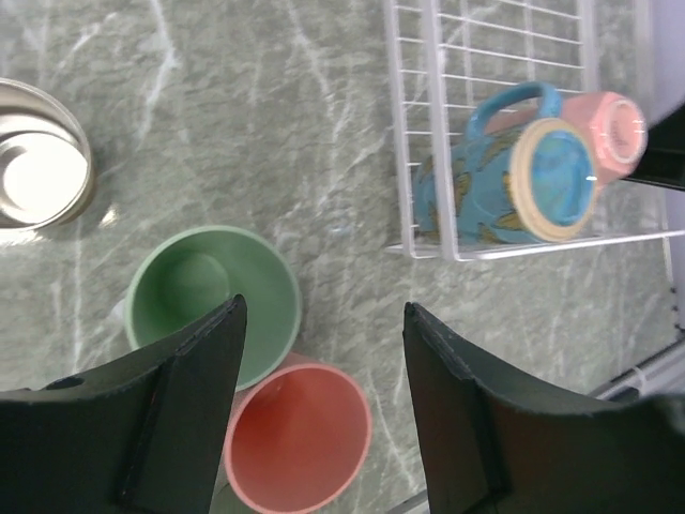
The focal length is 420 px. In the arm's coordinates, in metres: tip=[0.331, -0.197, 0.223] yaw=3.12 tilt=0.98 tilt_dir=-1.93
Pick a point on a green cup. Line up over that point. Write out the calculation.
Green cup: at (208, 265)
Where the gripper would land: (219, 286)
Gap right in the picture ≈ -0.009 m
Gap up in the picture ≈ 0.017 m
Picture right, in the arm's axes = (cos(yaw), sin(yaw)) = (cos(3.12), sin(3.12)) = (-1.000, 0.022)
Picture up, in the arm's axes = (-sin(yaw), cos(yaw)) = (-0.022, -1.000)
Move = gap right × picture right + gap up × picture up = -0.009 × (-1.000, 0.022) + 0.017 × (-0.022, -1.000) = (0.009, -0.017) m
New position = tip + move = (0.331, -0.197) + (0.009, -0.017) = (0.340, -0.214) m
Distance to move = √(0.009² + (-0.017)²) = 0.019 m
Lined up already (within 0.02 m)? 0.019 < 0.02, so yes
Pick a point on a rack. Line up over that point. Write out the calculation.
Rack: at (453, 58)
Where the gripper would land: (219, 286)
Gap right in the picture ≈ 0.232 m
Gap up in the picture ≈ 0.235 m
Picture right, in the arm's axes = (cos(yaw), sin(yaw)) = (cos(3.12), sin(3.12)) = (-1.000, 0.022)
Picture up, in the arm's axes = (-sin(yaw), cos(yaw)) = (-0.022, -1.000)
Move = gap right × picture right + gap up × picture up = 0.232 × (-1.000, 0.022) + 0.235 × (-0.022, -1.000) = (-0.237, -0.230) m
New position = tip + move = (0.331, -0.197) + (-0.237, -0.230) = (0.094, -0.427) m
Distance to move = √((-0.237)² + (-0.230)²) = 0.330 m
Lined up already (within 0.02 m)? 0.330 ≥ 0.02, so no
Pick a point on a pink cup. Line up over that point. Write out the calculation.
Pink cup: at (610, 120)
Where the gripper would land: (219, 286)
Gap right in the picture ≈ 0.247 m
Gap up in the picture ≈ 0.124 m
Picture right, in the arm's axes = (cos(yaw), sin(yaw)) = (cos(3.12), sin(3.12)) = (-1.000, 0.022)
Picture up, in the arm's axes = (-sin(yaw), cos(yaw)) = (-0.022, -1.000)
Move = gap right × picture right + gap up × picture up = 0.247 × (-1.000, 0.022) + 0.124 × (-0.022, -1.000) = (-0.250, -0.119) m
New position = tip + move = (0.331, -0.197) + (-0.250, -0.119) = (0.081, -0.316) m
Distance to move = √((-0.250)² + (-0.119)²) = 0.277 m
Lined up already (within 0.02 m)? 0.277 ≥ 0.02, so no
